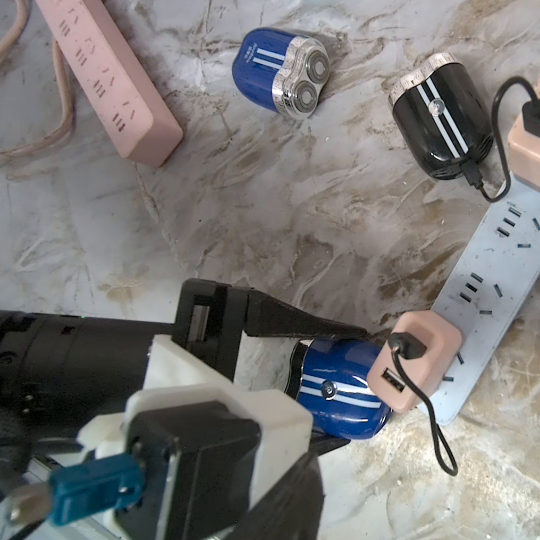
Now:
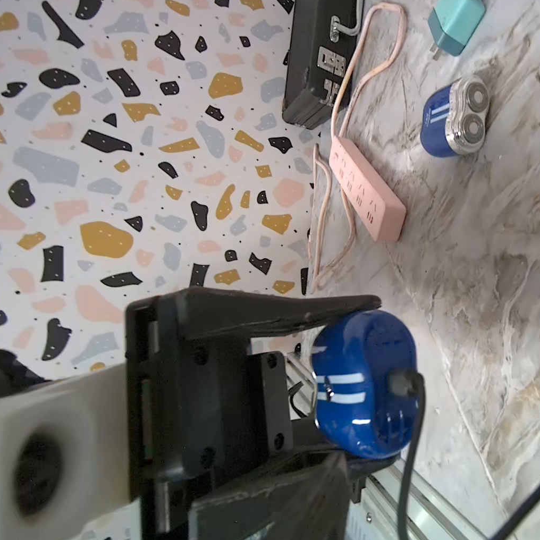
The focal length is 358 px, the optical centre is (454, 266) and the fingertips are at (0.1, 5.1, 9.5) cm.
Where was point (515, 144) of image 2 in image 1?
[346, 135]
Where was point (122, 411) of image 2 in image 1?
out of view
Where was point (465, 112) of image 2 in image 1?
[301, 77]
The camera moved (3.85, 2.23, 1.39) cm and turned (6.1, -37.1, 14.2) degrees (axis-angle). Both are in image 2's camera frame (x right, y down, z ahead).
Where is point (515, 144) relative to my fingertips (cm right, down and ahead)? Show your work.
Match in image 1: (346, 135)
Lens distortion: small
Corrected for the turn = (346, 135) rotated by (-6.1, 37.1, -14.2) degrees = (560, 178)
Shift in x = 560 - 515 = 45 px
Pixels from centre = 560 - 454 = 106 px
Depth = (focal length × move right - pixels from centre × move ahead) / shift = (358 × 3.85 - 106 × 1.39) / 45 = (1378.3 - 147.34) / 45 = 1230.96 / 45 = 27.4 cm
Right of the camera ≈ 4.7 cm
Down from the camera ≈ -8.7 cm
From the fingertips = (right, down, depth) - fingertips = (4.7, -8.7, 27.4) - (0.1, 5.1, 9.5) = (4.6, -13.8, 17.9) cm
Would closing now pinch that exact spot? no
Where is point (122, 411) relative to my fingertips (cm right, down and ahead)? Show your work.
Match in image 1: out of view, so can't triangulate
Estimated depth ≈ 14.1 cm
Right of the camera ≈ -13.1 cm
Down from the camera ≈ 5.3 cm
From the fingertips = (right, down, depth) - fingertips = (-13.1, 5.3, 14.1) - (0.1, 5.1, 9.5) = (-13.2, 0.2, 4.6) cm
Would closing now pinch that exact spot? no
